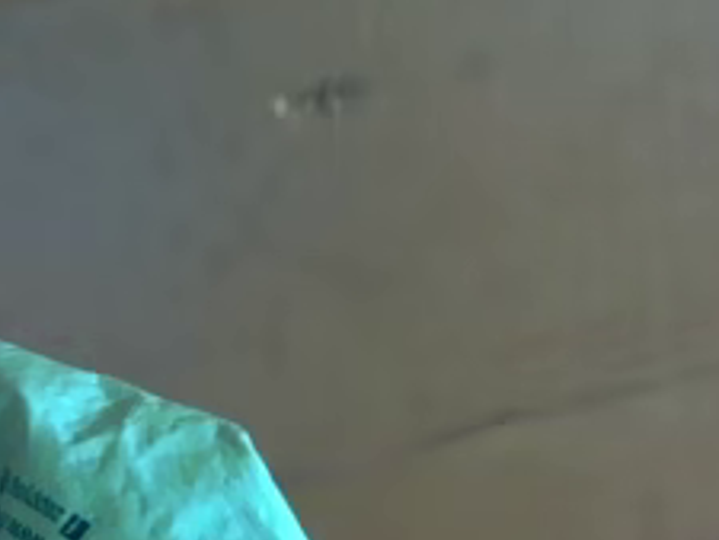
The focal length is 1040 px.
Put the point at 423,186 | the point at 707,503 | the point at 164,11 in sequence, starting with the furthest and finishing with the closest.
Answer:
the point at 707,503, the point at 423,186, the point at 164,11

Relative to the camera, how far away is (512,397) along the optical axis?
0.922 feet

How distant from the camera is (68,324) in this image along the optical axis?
9.87 inches

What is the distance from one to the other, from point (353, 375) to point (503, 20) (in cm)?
9.1

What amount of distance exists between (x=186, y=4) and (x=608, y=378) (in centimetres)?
14.1

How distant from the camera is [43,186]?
0.24 meters

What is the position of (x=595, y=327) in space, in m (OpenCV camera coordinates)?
(0.055, 0.014, 0.278)

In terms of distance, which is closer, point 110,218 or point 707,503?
point 110,218

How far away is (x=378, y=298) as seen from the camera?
0.26m

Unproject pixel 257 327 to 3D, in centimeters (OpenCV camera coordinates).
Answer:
(-2.6, 1.4, 26.1)

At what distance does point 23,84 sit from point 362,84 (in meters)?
0.08

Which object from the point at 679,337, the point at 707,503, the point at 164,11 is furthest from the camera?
the point at 707,503

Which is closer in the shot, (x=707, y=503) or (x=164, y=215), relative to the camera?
(x=164, y=215)

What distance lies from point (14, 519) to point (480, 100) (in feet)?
0.62

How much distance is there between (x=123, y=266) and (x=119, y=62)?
0.05 metres

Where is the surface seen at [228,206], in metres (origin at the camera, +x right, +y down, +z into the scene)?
(-0.031, -0.015, 0.248)

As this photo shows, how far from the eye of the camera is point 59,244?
0.797 ft

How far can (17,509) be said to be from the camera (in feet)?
0.25

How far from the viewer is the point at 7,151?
0.762ft

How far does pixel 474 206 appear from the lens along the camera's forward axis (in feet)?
0.85

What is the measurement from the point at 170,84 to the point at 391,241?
0.214ft

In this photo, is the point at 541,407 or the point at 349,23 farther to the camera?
the point at 541,407

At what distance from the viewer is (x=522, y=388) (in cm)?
28.0
